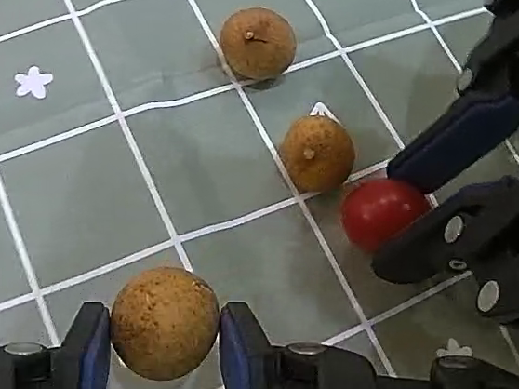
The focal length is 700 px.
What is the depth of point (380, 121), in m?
0.26
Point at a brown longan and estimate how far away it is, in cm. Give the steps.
Position in the image: (164, 324)
Edges: (164, 266), (164, 382)
Size in the image = 382 - 266 = 116 px
Real size ≈ 2.7 cm
Distance = focal length * real size / size in the image = 700 * 2.7 / 116 = 16.3 cm
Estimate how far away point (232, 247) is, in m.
0.23
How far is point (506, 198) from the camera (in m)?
0.14
